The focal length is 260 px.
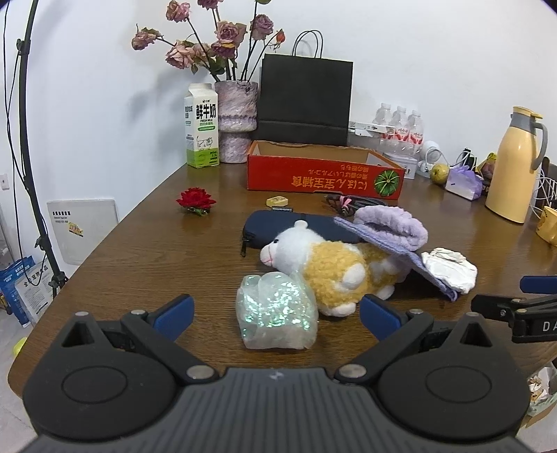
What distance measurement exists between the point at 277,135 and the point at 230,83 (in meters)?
0.194

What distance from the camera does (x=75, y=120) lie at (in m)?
0.697

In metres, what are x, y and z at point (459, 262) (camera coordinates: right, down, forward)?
(0.238, 0.040, 0.276)

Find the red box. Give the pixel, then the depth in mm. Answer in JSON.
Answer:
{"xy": [324, 178], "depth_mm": 488}

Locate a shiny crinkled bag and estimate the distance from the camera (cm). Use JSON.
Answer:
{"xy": [277, 328], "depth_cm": 15.8}

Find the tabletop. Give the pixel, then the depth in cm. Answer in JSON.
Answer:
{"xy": [157, 251], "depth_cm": 29.5}

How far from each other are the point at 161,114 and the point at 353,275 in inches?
32.10

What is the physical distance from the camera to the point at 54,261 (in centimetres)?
55.6

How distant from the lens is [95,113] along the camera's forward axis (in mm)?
700

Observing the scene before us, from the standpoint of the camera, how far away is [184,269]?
26.7cm

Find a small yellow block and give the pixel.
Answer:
(277, 201)

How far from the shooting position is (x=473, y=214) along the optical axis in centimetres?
49.3

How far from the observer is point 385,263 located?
21.2 centimetres

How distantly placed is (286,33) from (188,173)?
53.3 centimetres

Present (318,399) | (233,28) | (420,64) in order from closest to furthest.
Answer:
(318,399) → (233,28) → (420,64)

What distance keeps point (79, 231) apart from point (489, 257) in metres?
1.333

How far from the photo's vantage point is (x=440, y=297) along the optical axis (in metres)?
0.236

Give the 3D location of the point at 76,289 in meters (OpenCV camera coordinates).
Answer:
(-0.217, 0.061, 0.214)

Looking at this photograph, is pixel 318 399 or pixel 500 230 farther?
pixel 500 230

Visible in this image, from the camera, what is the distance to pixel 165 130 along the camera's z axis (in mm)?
759

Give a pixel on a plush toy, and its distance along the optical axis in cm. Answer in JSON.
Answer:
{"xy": [331, 268], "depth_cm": 19.5}

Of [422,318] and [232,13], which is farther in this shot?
[232,13]
